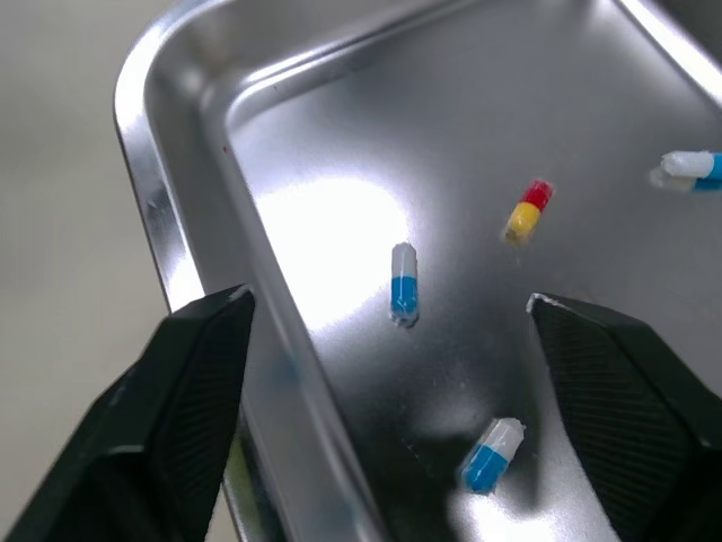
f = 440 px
Query: Along the viewing direction, how far away is the blue-white capsule near column 402, row 282? Round it. Say it as you would aloud.
Result: Fourteen centimetres.
Query: At what distance from the camera does the point at column 422, row 448 appear? Round it. Say it as you would aloud.
Result: Twelve centimetres.
Query: Which one's further back, the point at column 256, row 32 or the point at column 528, row 259?
Result: The point at column 256, row 32.
Query: Depth to the point at column 489, row 264, please. Round it. Say it as you would aloud.
Result: Fourteen centimetres.
Query: From this vantage point, how far off is the point at column 184, row 159? Round it. Say it as you would aloud.
Result: Fifteen centimetres.
